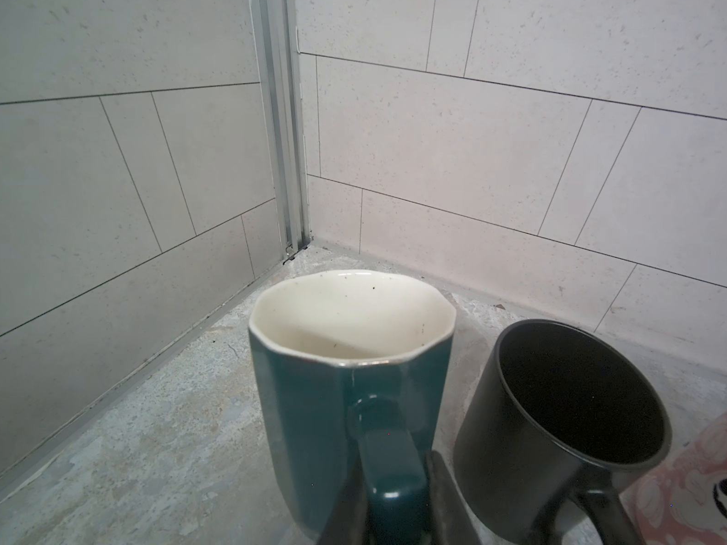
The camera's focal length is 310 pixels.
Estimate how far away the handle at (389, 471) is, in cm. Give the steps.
True size ≈ 1.5 cm
Edges: (363, 476), (422, 466)
Apparent size = sqrt((422 - 363)^2 + (476 - 466)^2) = 60 px
Depth = focal length * true size / apparent size = 310 * 1.5 / 60 = 7.8 cm
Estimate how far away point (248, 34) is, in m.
0.308
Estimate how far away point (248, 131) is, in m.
0.339
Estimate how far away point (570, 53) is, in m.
0.253
